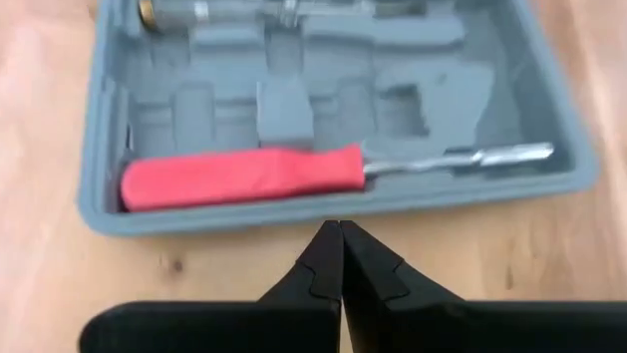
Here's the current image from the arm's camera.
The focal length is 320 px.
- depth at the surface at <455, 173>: 13.9cm
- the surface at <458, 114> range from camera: 15.1cm
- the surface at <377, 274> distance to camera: 6.8cm
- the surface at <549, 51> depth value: 16.0cm
